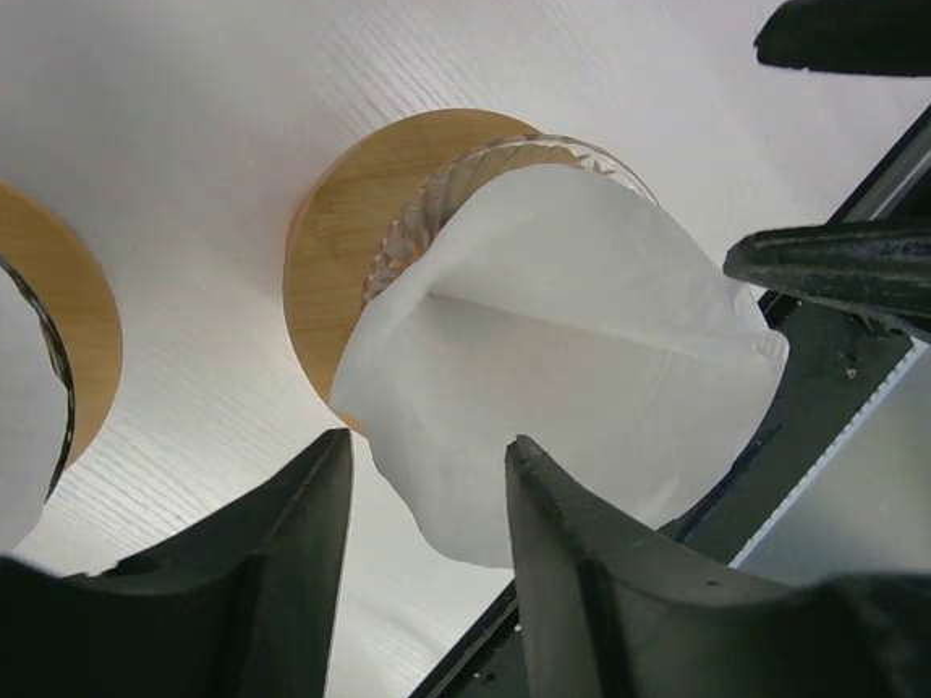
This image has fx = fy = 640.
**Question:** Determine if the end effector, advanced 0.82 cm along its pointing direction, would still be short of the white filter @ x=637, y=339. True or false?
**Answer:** true

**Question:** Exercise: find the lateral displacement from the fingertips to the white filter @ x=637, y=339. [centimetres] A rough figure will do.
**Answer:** right by 5

